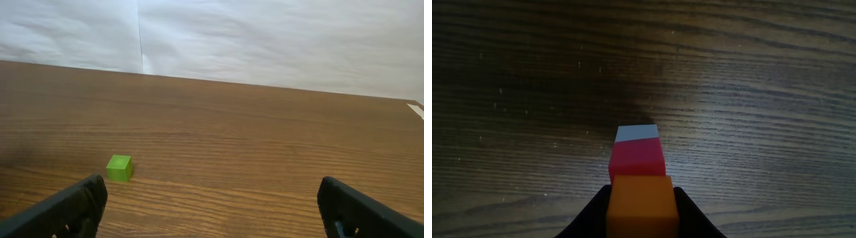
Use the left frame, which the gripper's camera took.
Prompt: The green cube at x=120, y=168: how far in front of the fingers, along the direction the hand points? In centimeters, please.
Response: I'd say 15.4 centimeters.

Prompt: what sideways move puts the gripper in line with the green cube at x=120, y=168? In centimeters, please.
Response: My estimate is 12.7 centimeters left.

